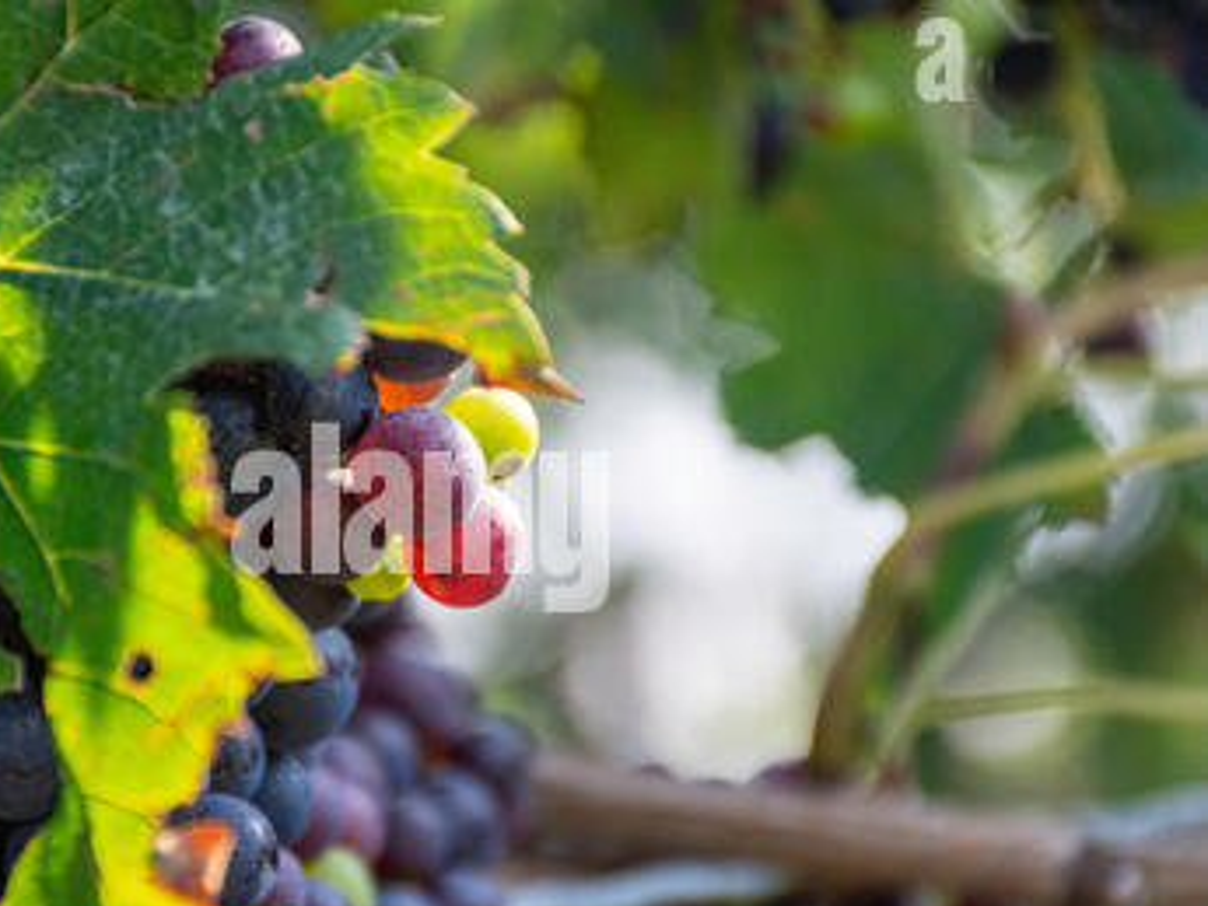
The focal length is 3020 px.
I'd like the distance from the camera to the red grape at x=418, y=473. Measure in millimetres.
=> about 288 mm
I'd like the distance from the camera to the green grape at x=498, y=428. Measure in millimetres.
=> about 305 mm
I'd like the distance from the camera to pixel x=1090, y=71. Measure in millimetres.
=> about 544 mm
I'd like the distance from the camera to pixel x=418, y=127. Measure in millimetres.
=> about 287 mm
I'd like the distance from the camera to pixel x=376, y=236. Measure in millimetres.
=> about 284 mm
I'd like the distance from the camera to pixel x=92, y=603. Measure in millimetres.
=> about 281 mm
